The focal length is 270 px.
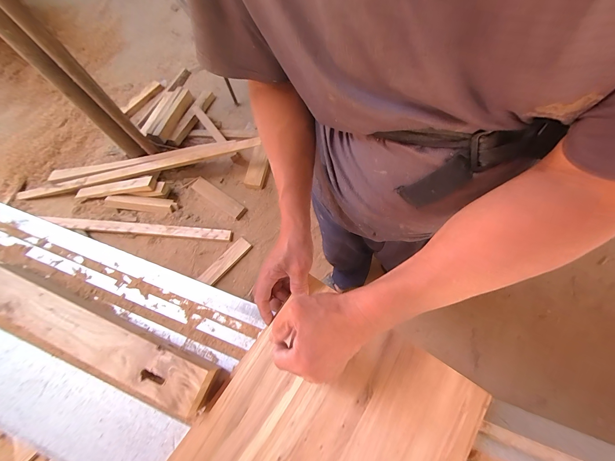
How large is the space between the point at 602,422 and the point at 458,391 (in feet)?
4.137

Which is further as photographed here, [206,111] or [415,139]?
[206,111]

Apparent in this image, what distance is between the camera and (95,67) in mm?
1658

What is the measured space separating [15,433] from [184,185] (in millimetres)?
1214

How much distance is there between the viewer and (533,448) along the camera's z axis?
1.221 feet

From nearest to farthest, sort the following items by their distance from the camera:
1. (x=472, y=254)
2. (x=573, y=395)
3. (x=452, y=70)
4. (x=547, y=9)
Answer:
1. (x=547, y=9)
2. (x=452, y=70)
3. (x=472, y=254)
4. (x=573, y=395)

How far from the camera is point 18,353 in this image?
446 millimetres

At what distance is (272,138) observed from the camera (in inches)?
15.74

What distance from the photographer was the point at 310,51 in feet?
0.732

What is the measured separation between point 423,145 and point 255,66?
236 mm

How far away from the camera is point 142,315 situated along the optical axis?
0.469 m

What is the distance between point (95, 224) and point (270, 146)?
136.5 cm

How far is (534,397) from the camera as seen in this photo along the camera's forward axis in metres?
1.110

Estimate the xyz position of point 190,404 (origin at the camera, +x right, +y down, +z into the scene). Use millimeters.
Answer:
(-153, 228, 359)

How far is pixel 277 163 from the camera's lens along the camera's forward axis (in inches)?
16.13

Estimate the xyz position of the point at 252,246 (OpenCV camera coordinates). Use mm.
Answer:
(-275, 79, 1379)

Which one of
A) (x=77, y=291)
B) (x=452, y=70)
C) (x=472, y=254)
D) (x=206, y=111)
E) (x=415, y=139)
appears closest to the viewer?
(x=452, y=70)

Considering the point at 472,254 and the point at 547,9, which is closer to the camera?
the point at 547,9

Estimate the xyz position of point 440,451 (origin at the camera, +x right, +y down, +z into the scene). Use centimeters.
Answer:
(16.7, 27.7, 34.4)

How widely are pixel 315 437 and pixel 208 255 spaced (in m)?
1.140

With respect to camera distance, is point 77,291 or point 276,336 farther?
point 77,291

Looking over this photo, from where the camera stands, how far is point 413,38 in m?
0.181

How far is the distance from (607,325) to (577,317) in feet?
0.432
